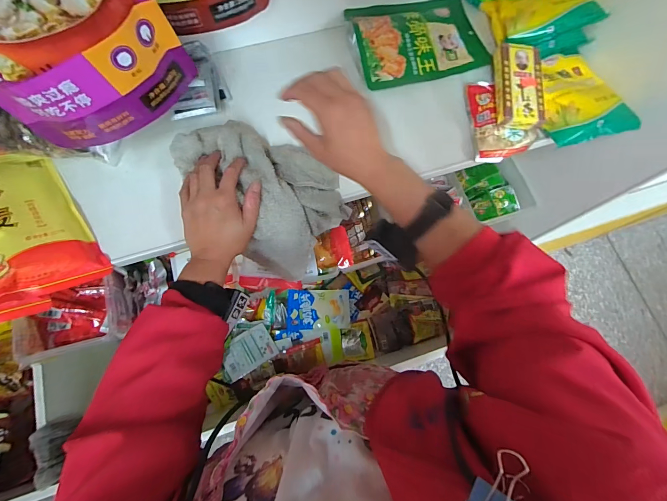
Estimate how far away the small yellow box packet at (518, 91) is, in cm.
46.5
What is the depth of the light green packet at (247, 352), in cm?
117.8
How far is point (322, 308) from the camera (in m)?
1.24
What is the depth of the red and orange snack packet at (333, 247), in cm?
66.4
